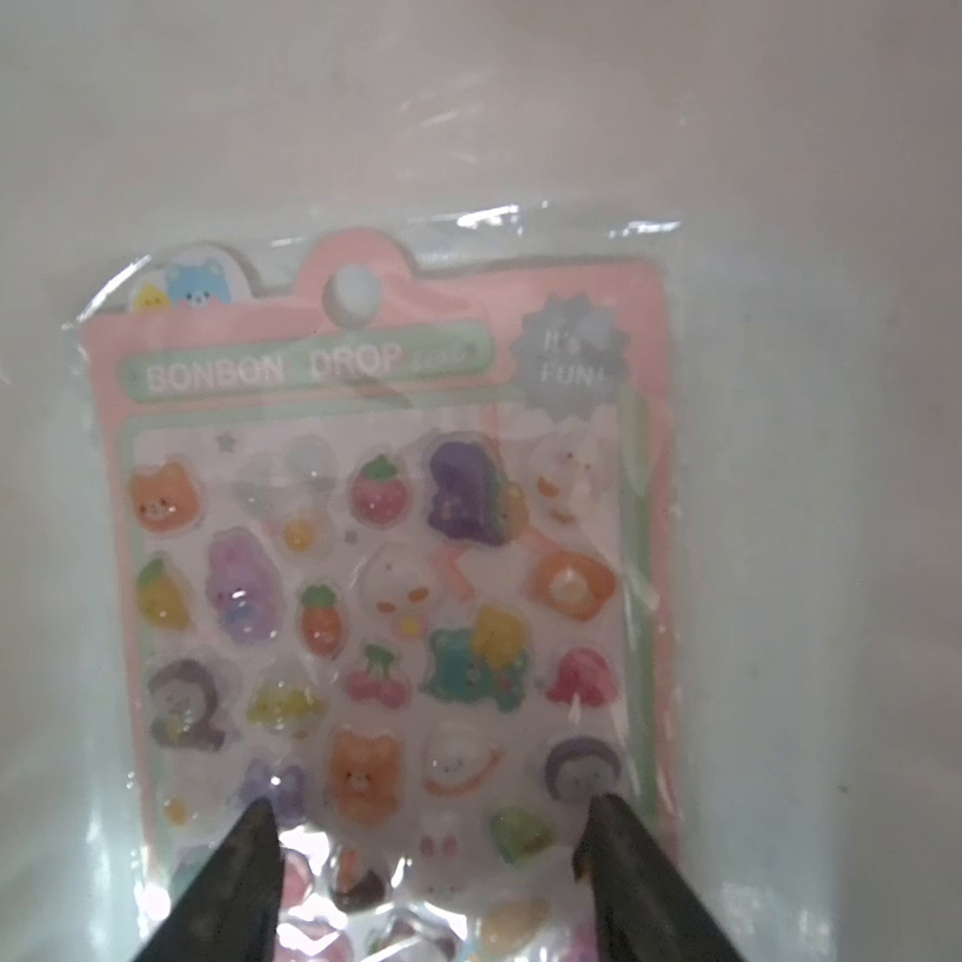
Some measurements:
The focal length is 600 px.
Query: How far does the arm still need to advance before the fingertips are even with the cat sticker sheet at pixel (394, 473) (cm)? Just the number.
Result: 2.7
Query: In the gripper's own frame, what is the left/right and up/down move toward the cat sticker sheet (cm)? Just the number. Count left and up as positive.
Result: +0.8, +4.7
